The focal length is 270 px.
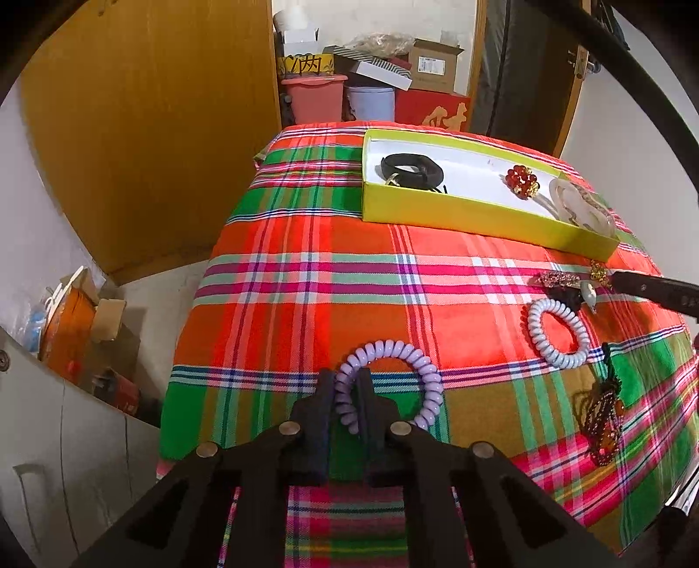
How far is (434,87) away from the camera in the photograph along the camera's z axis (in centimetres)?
82.4

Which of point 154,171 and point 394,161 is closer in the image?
point 394,161

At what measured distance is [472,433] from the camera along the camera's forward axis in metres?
0.11

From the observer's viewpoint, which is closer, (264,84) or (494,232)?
(494,232)

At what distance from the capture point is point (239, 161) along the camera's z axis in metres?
0.63

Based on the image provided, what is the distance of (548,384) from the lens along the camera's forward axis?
4.81 inches

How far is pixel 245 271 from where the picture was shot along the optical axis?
170mm

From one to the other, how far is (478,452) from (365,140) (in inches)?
10.75

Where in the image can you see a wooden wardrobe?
(144, 122)

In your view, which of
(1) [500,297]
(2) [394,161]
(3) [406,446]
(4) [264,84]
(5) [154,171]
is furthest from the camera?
(5) [154,171]

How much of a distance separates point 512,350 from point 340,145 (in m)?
0.30

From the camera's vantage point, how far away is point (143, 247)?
0.73 m

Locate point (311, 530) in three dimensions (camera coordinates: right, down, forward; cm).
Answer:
(-1.5, 9.7, 8.5)

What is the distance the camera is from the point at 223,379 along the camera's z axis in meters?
0.13

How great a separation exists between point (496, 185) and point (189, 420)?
0.35 m

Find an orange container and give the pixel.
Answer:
(72,323)

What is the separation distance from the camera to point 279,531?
0.147 feet

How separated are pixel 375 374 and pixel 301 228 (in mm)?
122

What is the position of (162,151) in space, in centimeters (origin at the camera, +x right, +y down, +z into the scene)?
(-49.7, -41.6, 50.9)
